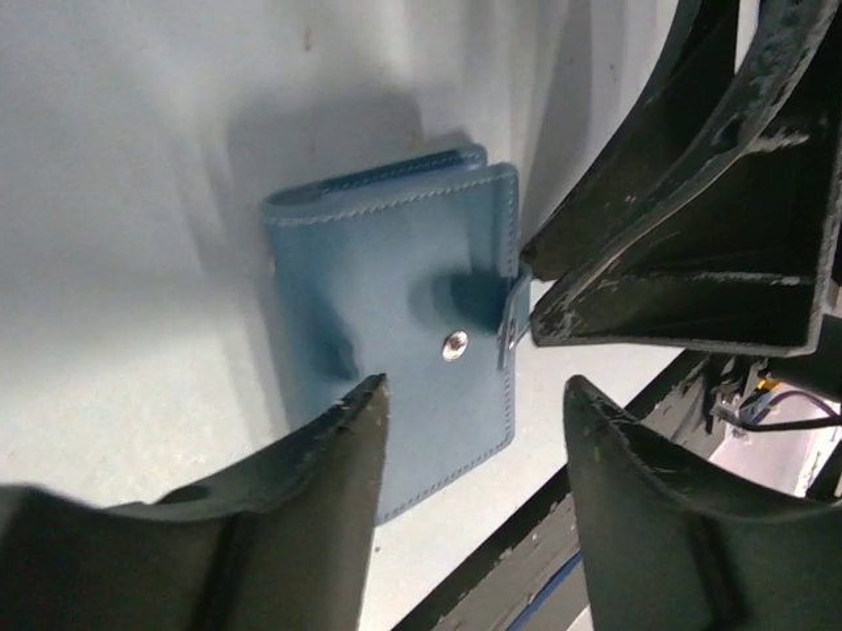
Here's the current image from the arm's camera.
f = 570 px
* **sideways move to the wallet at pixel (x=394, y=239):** Left 2.1 cm.
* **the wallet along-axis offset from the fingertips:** 2.8 cm.
